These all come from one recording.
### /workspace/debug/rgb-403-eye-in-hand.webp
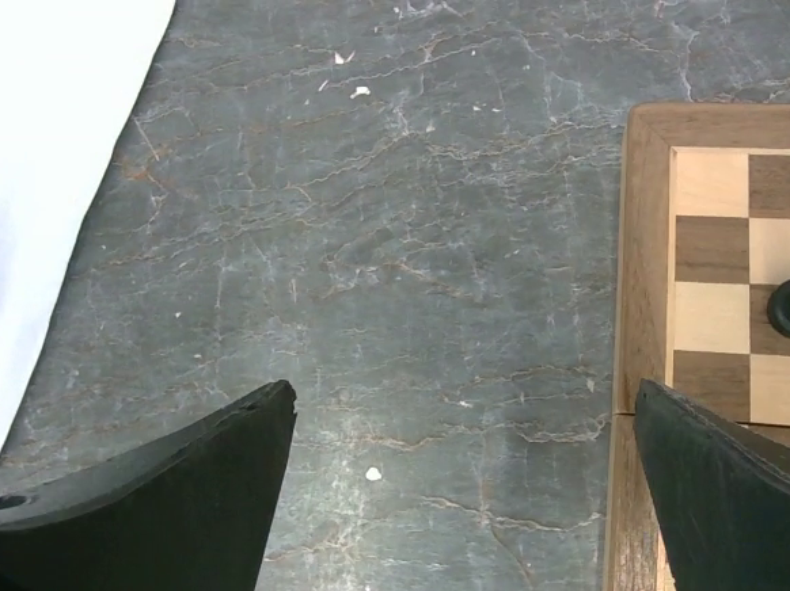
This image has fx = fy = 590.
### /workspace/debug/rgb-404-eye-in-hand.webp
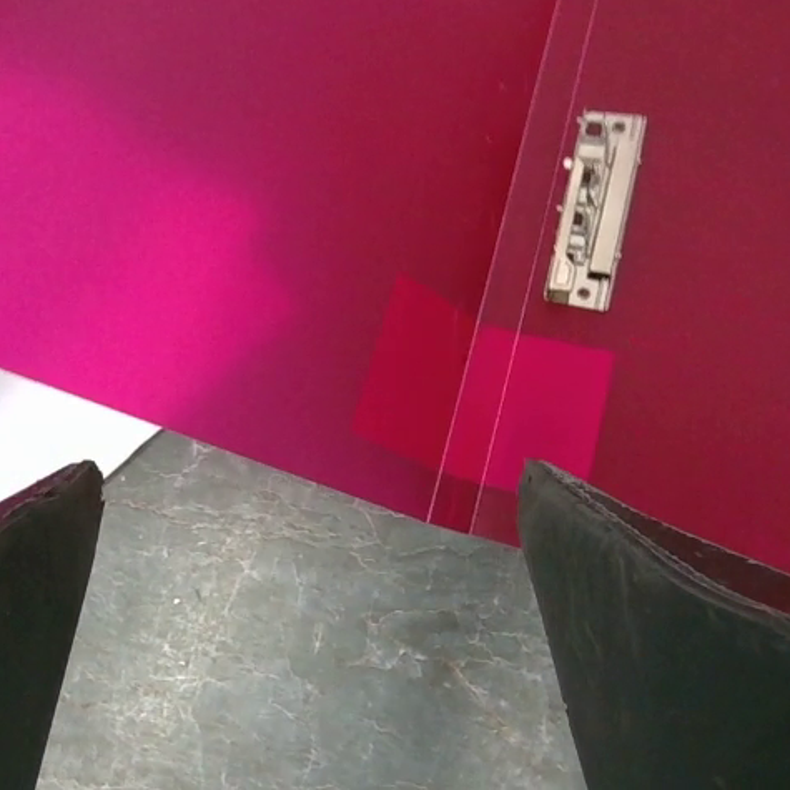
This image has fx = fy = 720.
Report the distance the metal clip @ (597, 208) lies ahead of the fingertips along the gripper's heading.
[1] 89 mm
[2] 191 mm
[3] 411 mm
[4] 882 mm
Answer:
2
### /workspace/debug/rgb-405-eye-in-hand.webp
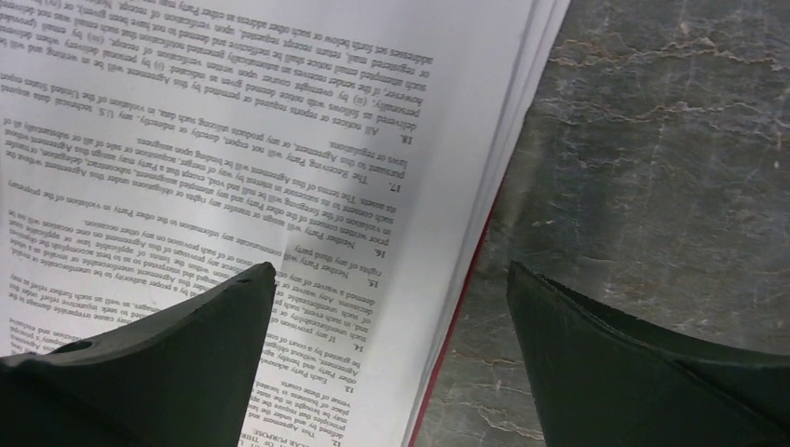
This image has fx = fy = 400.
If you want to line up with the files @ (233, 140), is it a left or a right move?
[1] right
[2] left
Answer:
2
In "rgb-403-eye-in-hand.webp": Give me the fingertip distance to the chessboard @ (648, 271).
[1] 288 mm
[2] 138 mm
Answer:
2
